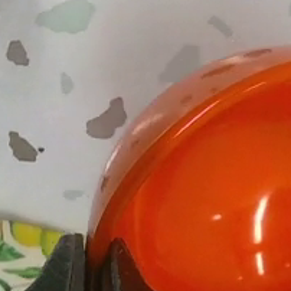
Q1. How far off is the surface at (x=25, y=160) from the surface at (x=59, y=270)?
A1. 120mm

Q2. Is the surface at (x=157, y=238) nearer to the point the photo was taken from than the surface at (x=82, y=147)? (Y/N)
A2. Y

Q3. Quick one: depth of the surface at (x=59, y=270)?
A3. 114mm

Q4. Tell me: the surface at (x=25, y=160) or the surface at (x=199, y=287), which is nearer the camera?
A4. the surface at (x=199, y=287)

